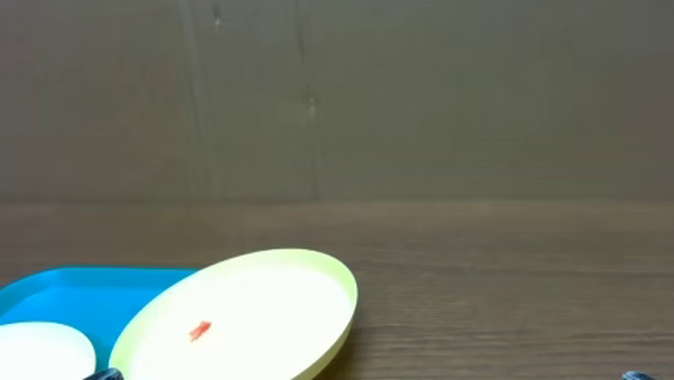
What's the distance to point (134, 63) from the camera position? About 648 mm
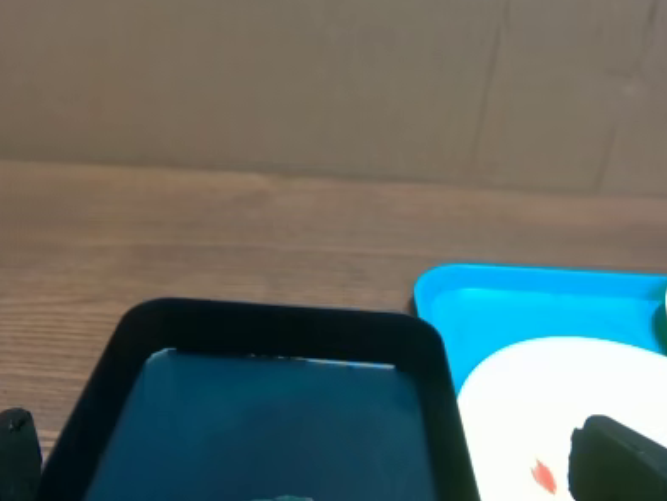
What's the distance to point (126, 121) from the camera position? About 598 mm
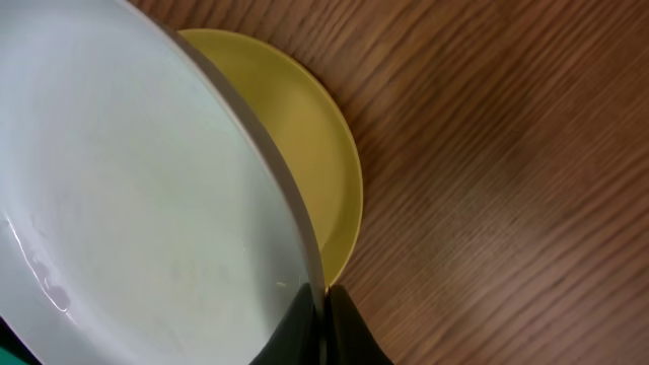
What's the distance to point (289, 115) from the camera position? About 197 mm
